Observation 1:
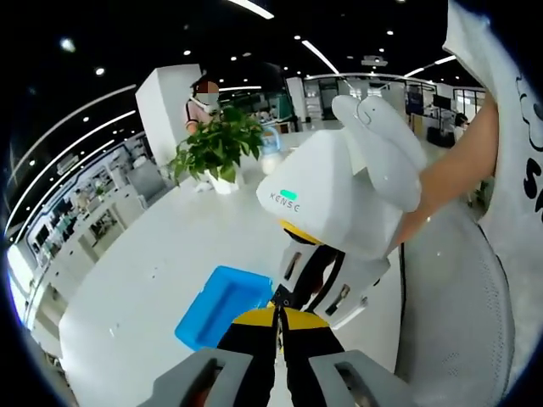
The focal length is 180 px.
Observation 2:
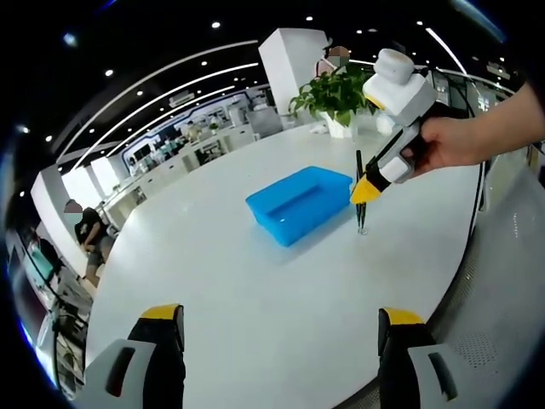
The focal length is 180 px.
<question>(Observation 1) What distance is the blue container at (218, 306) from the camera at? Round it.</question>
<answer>0.3 metres.</answer>
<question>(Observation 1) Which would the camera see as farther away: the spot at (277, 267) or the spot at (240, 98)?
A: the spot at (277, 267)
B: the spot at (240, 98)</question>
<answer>B</answer>
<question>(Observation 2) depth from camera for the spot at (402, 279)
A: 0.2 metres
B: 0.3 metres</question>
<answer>A</answer>
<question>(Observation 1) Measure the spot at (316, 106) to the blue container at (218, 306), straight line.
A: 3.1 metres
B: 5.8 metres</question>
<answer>B</answer>
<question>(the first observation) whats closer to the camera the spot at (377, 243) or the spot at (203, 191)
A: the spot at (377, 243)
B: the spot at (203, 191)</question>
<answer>A</answer>
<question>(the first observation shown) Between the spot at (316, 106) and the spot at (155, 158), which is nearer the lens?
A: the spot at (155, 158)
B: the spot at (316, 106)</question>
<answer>A</answer>
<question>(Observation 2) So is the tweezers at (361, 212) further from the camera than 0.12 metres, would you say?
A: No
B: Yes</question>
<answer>B</answer>
